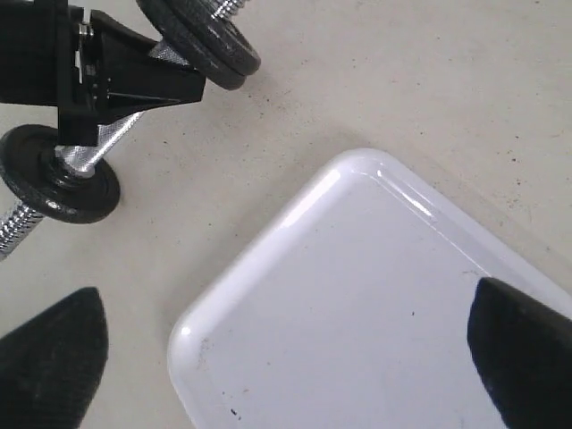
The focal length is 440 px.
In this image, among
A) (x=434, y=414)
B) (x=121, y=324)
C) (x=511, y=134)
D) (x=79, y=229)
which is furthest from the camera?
(x=79, y=229)

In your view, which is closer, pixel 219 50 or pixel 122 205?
pixel 219 50

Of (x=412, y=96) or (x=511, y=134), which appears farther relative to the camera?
(x=412, y=96)

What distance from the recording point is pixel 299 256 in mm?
285

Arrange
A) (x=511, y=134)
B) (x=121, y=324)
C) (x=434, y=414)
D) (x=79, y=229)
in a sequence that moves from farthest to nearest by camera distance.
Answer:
1. (x=79, y=229)
2. (x=121, y=324)
3. (x=511, y=134)
4. (x=434, y=414)

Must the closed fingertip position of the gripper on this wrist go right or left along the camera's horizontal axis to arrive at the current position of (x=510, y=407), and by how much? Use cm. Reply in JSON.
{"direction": "right", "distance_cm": 5.0}

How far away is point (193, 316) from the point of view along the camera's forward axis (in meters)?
0.30

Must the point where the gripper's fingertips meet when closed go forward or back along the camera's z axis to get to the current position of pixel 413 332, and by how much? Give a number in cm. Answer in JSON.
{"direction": "forward", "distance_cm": 12.0}

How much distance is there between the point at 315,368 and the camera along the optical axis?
0.26m

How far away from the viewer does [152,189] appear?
1.198 ft

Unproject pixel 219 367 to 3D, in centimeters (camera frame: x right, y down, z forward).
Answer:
(-4.2, 11.0, 28.3)

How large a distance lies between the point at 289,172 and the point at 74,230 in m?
0.21

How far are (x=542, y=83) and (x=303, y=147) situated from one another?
5.89 inches

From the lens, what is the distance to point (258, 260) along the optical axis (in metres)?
0.29

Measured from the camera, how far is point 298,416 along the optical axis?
0.25m

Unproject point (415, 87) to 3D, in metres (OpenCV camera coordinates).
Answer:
(0.086, -0.071, 0.291)

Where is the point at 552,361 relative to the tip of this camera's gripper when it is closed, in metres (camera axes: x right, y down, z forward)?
(0.050, -0.002, -0.035)

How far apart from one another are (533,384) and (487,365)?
18 millimetres

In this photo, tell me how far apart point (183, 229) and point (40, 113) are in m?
0.26

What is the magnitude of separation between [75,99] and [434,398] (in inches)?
9.33

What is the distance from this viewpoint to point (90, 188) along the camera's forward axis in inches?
13.40

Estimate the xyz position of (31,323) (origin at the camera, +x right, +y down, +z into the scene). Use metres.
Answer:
(-0.055, 0.028, 0.097)

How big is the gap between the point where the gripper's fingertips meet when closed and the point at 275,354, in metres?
0.16

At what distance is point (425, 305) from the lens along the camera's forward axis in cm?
24.2

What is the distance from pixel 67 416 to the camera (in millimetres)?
101

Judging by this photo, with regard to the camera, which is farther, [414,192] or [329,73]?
[329,73]
